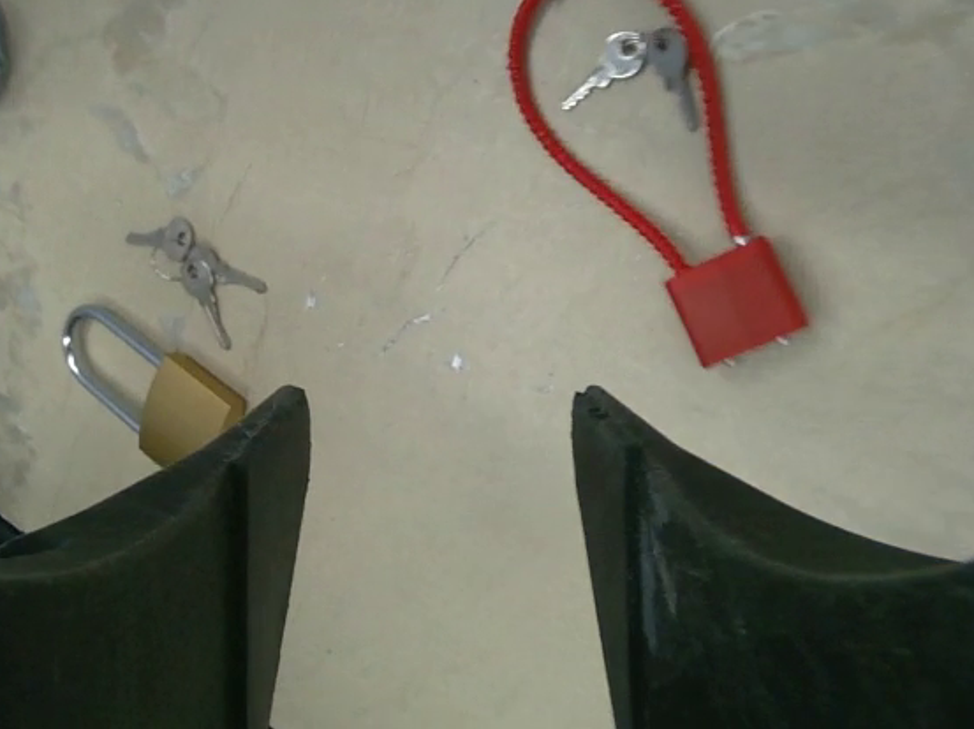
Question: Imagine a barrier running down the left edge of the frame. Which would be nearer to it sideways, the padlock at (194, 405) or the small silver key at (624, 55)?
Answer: the padlock

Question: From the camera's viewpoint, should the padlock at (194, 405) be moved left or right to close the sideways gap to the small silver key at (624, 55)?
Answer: right

